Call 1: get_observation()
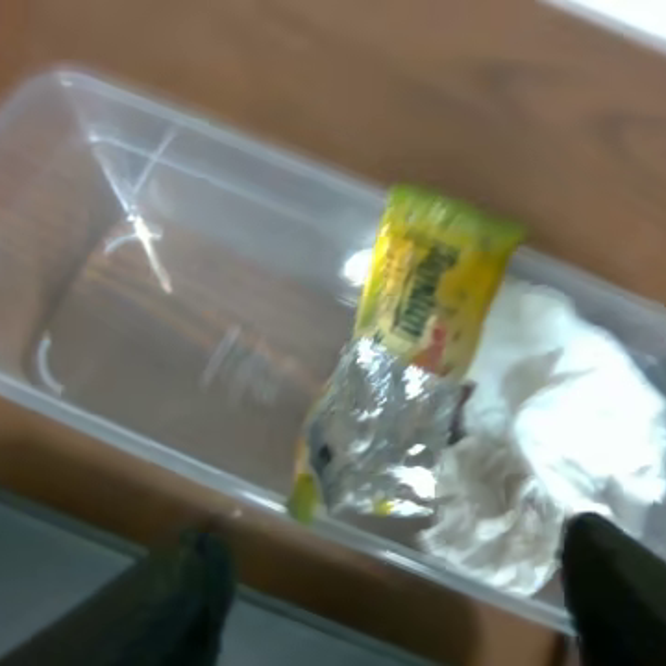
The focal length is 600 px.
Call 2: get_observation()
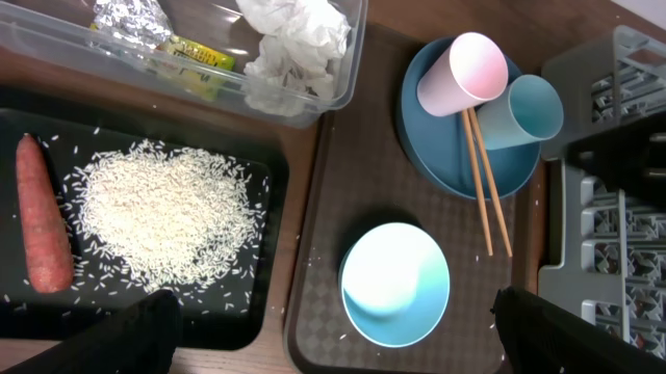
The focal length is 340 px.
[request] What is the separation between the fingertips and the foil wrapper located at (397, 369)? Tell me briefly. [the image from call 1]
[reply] About 0.149 m.
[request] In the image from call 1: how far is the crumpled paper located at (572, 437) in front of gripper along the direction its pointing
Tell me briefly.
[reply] The crumpled paper located at (572, 437) is 0.148 m ahead.
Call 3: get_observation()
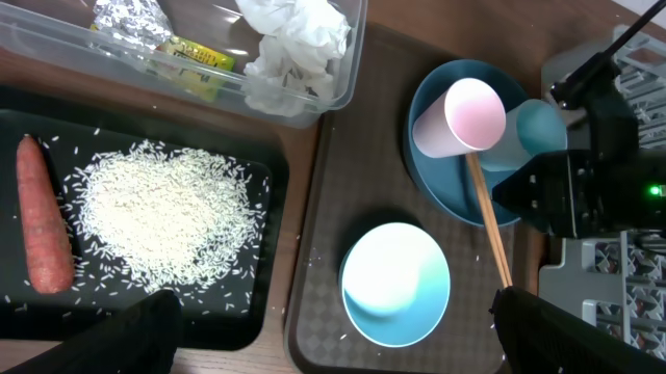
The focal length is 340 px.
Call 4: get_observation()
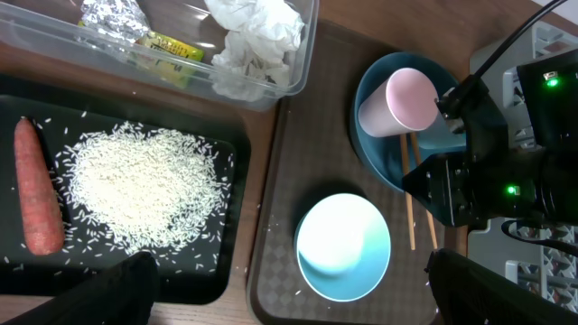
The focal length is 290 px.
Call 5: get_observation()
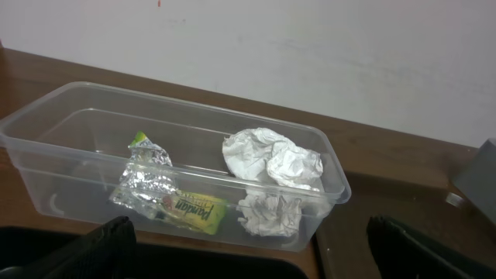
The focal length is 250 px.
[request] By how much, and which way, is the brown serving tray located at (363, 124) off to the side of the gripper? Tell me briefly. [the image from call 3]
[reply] 0.033 m to the right, approximately.
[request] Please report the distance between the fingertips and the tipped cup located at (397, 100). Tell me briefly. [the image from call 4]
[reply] Estimated at 0.293 m.
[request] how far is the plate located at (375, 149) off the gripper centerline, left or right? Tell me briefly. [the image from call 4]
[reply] Roughly 0.118 m to the right.
